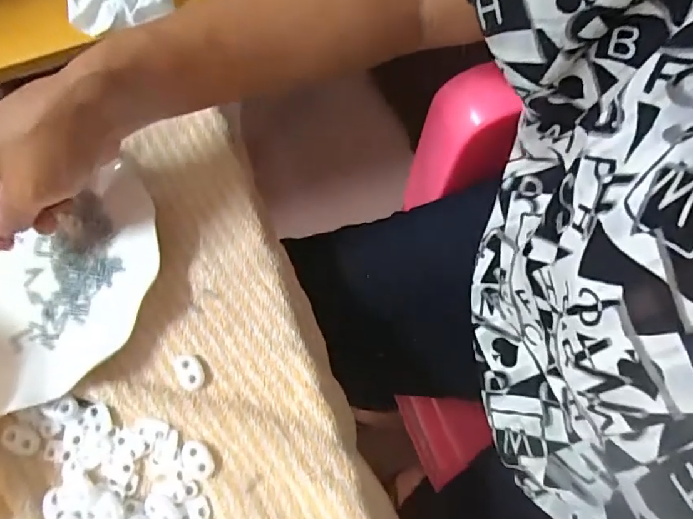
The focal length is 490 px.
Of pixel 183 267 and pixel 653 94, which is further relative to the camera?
pixel 183 267

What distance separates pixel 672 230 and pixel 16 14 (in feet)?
1.734

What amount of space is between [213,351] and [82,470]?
3.94 inches

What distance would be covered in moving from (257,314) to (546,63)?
21.4cm

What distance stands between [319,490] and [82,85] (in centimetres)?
25.0

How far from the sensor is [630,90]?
20.5cm

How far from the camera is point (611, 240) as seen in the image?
0.206m

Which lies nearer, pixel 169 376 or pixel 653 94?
pixel 653 94

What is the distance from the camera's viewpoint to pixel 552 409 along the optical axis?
318 mm

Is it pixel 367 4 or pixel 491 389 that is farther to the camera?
pixel 491 389

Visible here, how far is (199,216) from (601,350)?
25.4 cm

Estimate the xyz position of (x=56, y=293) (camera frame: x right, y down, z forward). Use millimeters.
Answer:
(-193, 23, 313)

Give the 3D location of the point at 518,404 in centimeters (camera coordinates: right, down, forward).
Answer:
(11.3, 9.7, 33.4)

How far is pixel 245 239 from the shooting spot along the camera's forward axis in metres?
0.331

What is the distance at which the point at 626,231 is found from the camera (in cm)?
19.9

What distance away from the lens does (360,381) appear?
44.6cm

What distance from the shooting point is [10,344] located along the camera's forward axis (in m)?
0.302

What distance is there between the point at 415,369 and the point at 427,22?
28.1 centimetres

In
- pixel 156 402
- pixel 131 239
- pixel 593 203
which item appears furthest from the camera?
pixel 131 239

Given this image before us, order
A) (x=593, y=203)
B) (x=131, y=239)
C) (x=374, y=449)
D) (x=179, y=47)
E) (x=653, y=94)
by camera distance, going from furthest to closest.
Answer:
(x=374, y=449) > (x=131, y=239) > (x=179, y=47) > (x=593, y=203) > (x=653, y=94)

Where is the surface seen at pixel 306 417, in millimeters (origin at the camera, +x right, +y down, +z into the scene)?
(-25, 95, 292)

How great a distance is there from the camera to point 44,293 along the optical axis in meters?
0.313

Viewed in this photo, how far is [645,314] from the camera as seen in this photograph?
19.7 centimetres
